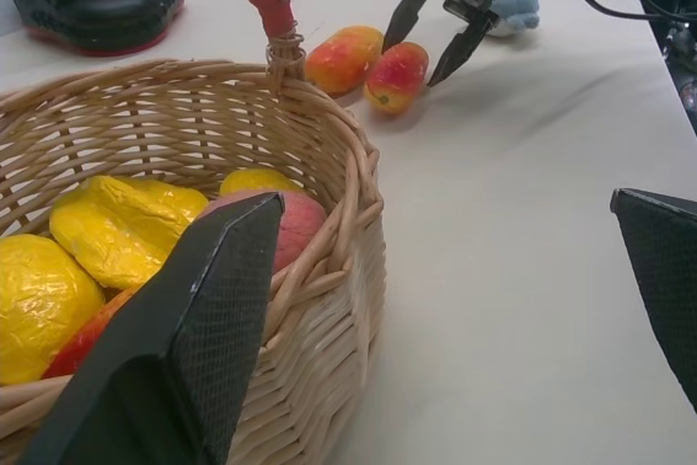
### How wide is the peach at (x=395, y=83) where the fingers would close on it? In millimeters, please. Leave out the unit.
44

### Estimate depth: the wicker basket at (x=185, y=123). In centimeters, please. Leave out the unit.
27.2

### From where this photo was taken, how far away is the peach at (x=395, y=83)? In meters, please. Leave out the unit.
0.397

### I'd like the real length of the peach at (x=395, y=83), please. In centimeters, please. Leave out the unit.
6.5

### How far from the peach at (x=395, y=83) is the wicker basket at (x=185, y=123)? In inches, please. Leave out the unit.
7.0

